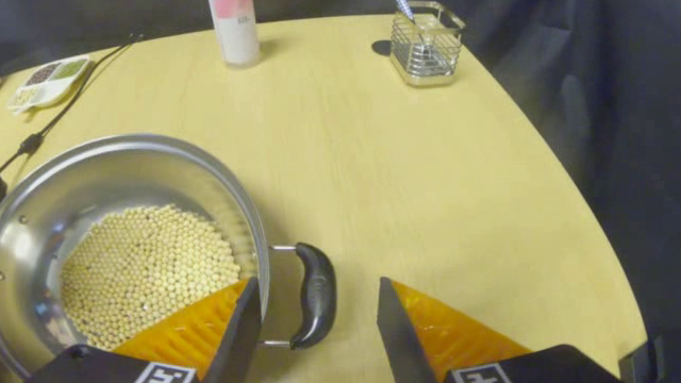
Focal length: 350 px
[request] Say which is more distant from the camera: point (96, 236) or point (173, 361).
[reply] point (96, 236)
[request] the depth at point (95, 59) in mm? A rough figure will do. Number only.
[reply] 508
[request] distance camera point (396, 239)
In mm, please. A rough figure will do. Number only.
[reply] 282
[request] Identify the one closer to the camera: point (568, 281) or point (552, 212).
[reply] point (568, 281)
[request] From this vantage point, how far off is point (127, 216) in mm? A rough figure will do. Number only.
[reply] 281
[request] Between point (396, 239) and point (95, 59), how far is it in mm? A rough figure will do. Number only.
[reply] 675
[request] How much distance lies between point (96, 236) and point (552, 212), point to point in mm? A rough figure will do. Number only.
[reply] 439
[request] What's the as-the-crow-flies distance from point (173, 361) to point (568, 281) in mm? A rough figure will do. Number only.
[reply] 296
